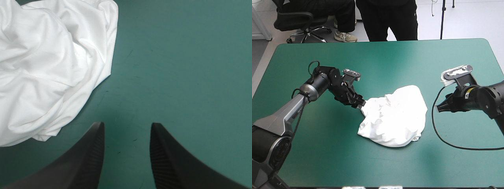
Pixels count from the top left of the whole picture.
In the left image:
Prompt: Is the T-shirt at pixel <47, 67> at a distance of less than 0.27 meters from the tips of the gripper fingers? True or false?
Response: true

